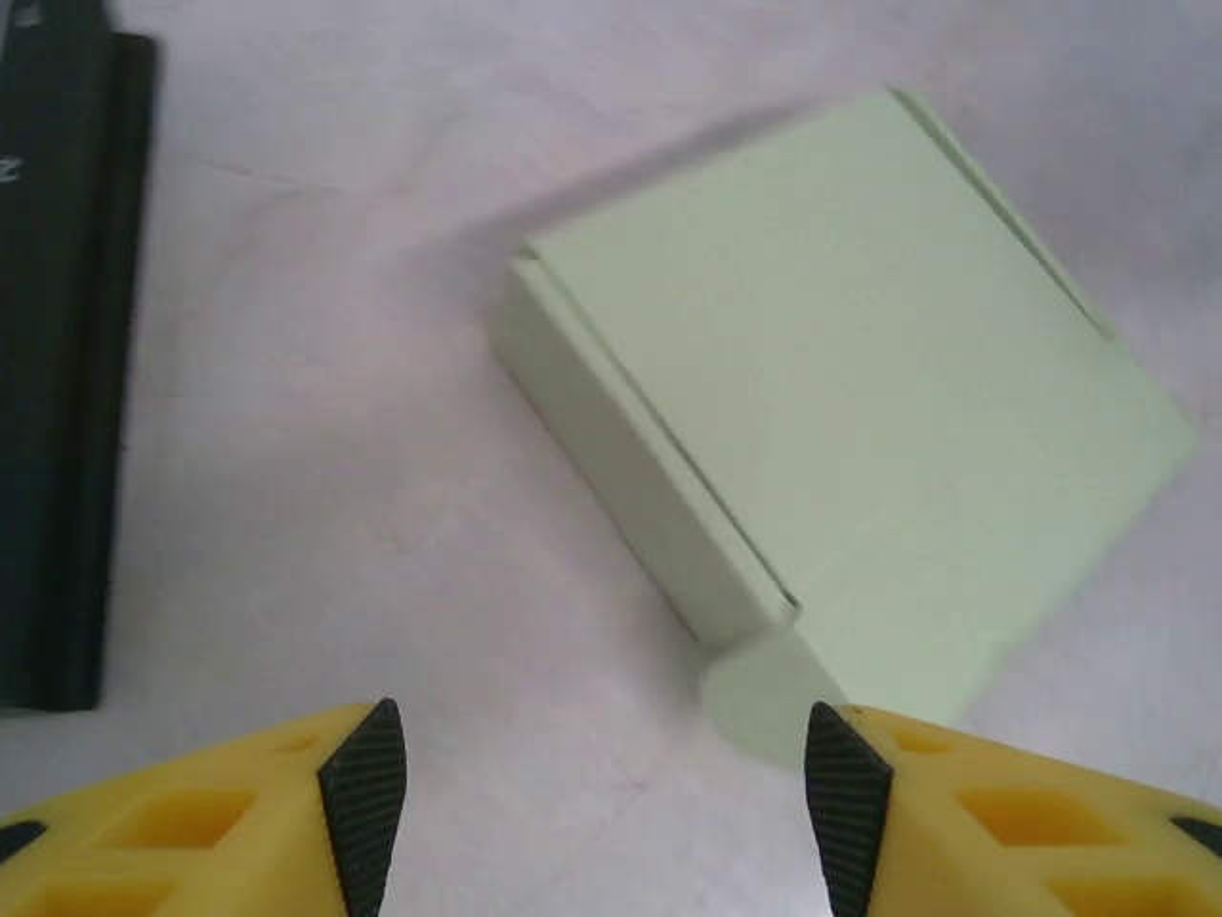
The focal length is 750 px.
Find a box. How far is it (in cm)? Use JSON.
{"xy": [842, 402], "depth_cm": 18.3}
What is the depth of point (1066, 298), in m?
0.220
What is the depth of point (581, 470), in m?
0.202
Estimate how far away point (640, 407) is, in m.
0.169
